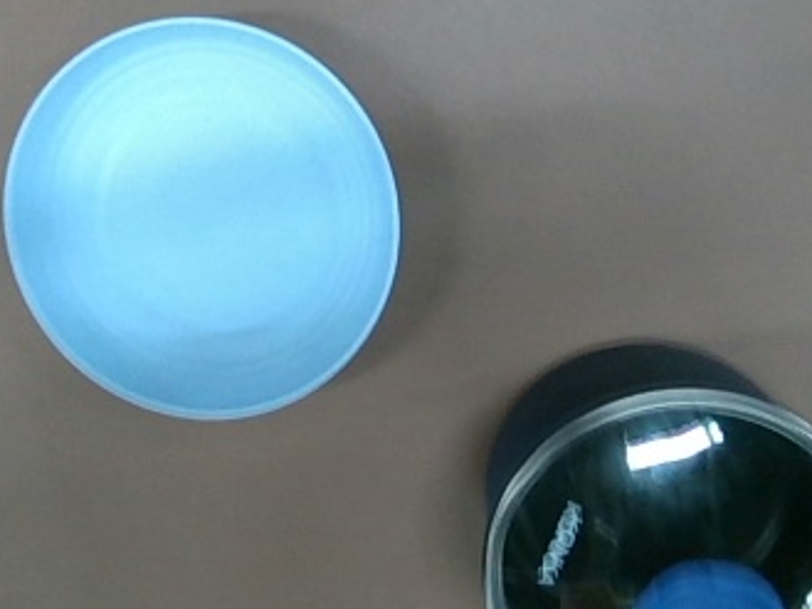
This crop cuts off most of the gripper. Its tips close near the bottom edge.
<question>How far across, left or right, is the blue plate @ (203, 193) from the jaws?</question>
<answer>57 mm left</answer>
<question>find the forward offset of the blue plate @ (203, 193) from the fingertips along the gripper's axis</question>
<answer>about 330 mm</answer>
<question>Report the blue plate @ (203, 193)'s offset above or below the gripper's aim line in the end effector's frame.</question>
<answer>55 mm up</answer>
